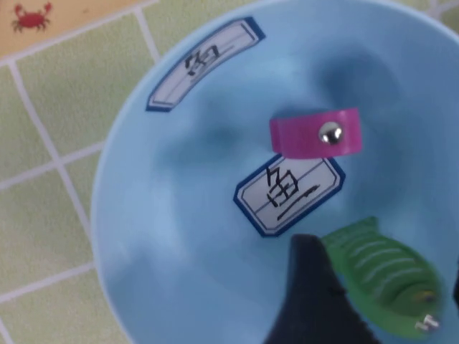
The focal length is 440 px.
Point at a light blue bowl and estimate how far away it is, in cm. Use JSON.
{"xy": [165, 236], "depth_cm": 15.5}
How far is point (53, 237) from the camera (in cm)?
16.3
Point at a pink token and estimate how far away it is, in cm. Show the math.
Pixel: (315, 132)
Edge pixels: (313, 114), (319, 158)
Size in pixels = sqrt((319 - 313)**2 + (158 - 114)**2) = 44 px
True size ~ 1.2 cm
Depth = focal length * true size / size in pixels = 440 * 1.2 / 44 = 12.0 cm
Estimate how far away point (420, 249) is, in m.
0.15
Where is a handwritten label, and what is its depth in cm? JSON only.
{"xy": [287, 193], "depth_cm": 16.1}
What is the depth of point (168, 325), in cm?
13.3
